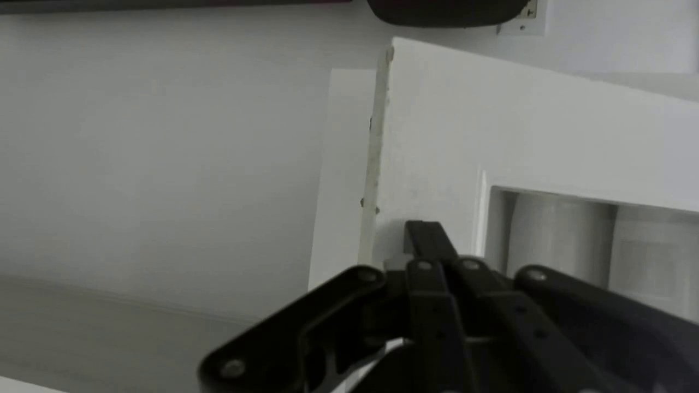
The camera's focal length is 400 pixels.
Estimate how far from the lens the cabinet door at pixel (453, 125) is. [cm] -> It's roughly 18.0 centimeters from the lens.
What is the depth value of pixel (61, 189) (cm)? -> I'd say 74.3 centimeters.
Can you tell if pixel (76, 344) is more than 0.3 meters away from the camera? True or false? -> true
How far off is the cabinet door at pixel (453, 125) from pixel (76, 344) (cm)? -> I'd say 53.6 centimeters.
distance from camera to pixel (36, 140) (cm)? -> Approximately 75.7 centimeters.
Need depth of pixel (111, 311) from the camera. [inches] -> Estimated at 25.1 inches.
